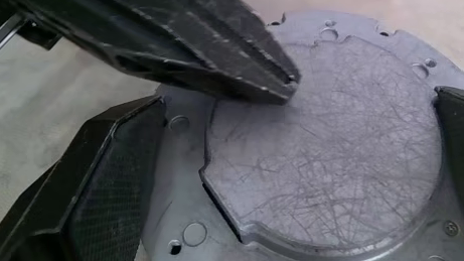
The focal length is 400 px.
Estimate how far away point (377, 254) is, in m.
0.082
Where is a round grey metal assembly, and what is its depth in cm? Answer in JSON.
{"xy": [314, 205], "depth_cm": 8.6}
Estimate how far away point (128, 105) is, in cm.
8.3
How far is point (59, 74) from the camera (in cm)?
15.9
